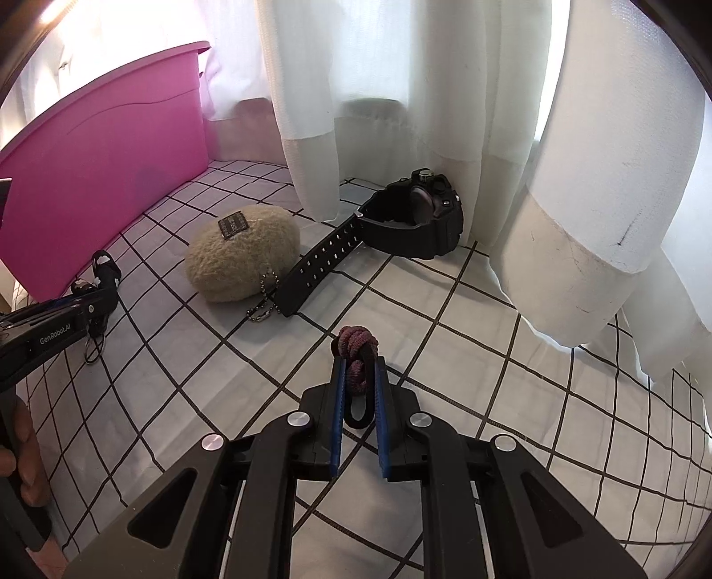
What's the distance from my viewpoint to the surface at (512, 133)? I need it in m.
About 0.128 meters

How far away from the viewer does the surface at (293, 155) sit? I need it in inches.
About 6.8 inches

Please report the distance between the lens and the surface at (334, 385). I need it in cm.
About 9.3 centimeters

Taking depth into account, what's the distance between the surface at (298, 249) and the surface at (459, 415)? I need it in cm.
About 13.0 centimeters

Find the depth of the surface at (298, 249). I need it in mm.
About 163 millimeters

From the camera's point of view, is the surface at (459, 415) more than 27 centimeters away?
No

